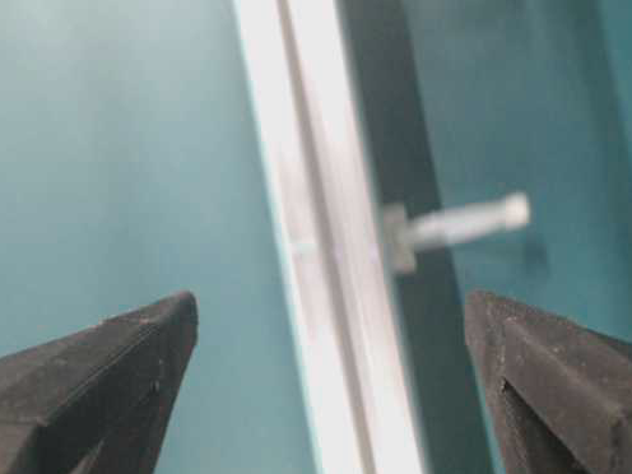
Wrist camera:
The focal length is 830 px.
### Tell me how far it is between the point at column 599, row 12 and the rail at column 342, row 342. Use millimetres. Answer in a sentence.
The direct distance between the point at column 599, row 12 and the rail at column 342, row 342 works out to 155 millimetres.

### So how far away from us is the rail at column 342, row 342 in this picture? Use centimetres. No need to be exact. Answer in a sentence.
In this image, the depth of the rail at column 342, row 342 is roughly 26 centimetres.

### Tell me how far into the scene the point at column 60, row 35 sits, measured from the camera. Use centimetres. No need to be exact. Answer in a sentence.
The camera sees the point at column 60, row 35 at a depth of 33 centimetres.

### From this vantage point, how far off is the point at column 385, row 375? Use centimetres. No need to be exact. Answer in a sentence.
Relative to the camera, the point at column 385, row 375 sits at a depth of 26 centimetres.

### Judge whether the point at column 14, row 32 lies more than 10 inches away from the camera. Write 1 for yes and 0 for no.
1

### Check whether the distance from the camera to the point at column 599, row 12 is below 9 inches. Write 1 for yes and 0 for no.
0

